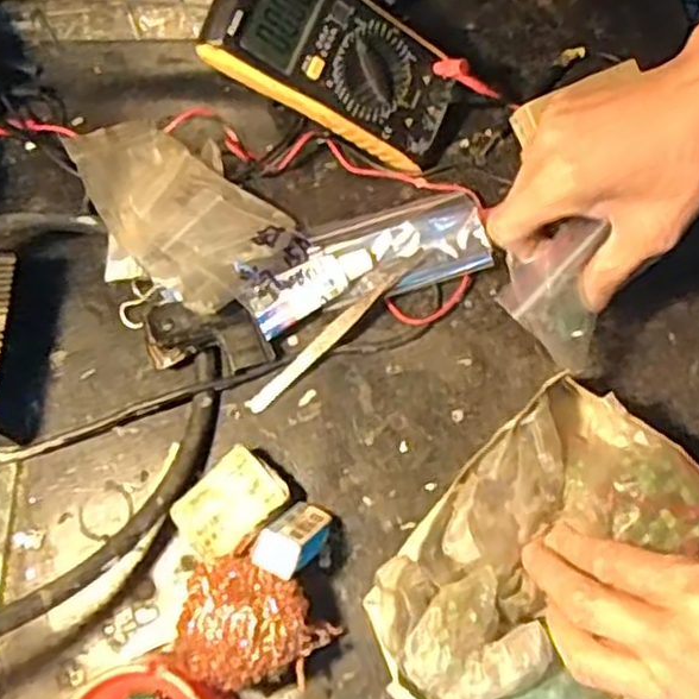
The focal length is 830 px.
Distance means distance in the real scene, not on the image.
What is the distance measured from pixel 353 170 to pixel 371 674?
0.306 meters

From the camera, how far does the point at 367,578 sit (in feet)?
1.562

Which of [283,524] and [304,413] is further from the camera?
[304,413]

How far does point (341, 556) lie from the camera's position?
48.1 centimetres

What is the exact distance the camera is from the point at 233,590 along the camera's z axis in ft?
1.398

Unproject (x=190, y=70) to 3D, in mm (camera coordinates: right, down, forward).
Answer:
(-118, -210, 601)

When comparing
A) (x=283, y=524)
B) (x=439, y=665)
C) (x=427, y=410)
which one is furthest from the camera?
(x=427, y=410)

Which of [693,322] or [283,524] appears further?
[693,322]

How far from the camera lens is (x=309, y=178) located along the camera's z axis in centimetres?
55.7

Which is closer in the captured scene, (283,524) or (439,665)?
(439,665)

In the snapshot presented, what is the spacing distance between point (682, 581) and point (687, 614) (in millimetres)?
13

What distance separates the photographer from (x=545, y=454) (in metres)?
0.462

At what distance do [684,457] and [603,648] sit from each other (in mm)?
118

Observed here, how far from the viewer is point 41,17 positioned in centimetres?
58.0

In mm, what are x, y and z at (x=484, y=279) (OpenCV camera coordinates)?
(87, -47, 526)

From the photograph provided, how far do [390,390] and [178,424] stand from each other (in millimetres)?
128

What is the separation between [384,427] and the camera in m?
0.502

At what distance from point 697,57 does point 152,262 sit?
31.4 cm

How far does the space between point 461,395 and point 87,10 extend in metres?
0.376

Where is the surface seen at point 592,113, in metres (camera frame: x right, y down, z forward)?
(0.122, -0.119, 0.399)

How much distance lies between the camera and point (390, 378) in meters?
0.512

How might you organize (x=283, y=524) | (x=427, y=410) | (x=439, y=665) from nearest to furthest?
(x=439, y=665), (x=283, y=524), (x=427, y=410)

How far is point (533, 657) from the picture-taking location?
402 mm
